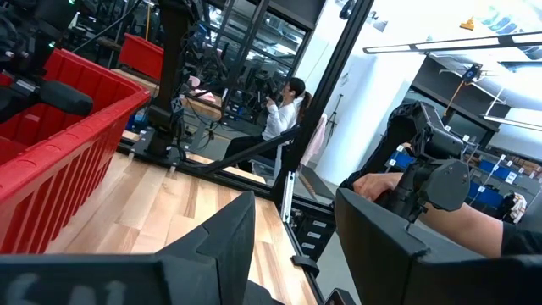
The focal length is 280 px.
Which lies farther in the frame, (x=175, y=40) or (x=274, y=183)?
(x=274, y=183)

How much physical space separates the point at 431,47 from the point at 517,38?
0.88 metres

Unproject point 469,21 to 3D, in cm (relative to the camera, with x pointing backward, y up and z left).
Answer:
(-356.3, 175.5, -258.8)

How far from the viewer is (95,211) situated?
0.46m

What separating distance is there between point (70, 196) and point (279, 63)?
4695 millimetres

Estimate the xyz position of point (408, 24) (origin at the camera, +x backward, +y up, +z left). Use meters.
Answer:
(-4.115, 1.971, -2.058)

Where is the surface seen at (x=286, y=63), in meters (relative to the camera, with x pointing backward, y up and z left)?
(-4.740, 1.577, -0.242)

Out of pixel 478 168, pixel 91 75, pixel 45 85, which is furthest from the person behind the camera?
pixel 478 168

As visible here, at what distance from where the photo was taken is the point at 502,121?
5152 mm

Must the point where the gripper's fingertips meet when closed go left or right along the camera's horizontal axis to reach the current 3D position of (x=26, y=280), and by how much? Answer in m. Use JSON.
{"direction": "left", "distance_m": 0.041}

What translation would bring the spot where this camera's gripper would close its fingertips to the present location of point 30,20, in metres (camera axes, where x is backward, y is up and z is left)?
(-0.204, 0.174, 0.289)

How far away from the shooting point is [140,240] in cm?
44.4

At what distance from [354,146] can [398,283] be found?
16.556 feet

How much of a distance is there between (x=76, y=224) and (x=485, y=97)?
6590 mm

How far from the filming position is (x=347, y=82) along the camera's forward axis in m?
4.97

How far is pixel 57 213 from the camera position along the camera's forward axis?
318 millimetres

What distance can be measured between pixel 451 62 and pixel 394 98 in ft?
4.83

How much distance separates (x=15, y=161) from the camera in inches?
6.39

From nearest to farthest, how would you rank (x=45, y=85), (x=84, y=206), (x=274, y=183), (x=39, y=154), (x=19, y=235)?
(x=39, y=154), (x=19, y=235), (x=45, y=85), (x=84, y=206), (x=274, y=183)

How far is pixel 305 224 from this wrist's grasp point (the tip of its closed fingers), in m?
0.80

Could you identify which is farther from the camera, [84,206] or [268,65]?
[268,65]

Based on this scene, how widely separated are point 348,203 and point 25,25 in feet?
1.35

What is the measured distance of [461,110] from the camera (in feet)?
17.26

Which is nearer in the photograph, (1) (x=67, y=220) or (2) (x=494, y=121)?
(1) (x=67, y=220)

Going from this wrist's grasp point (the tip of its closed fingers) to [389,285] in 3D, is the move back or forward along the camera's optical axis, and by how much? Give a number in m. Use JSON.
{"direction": "back", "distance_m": 0.042}

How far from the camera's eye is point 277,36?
4.64 meters

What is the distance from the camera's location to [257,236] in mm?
611
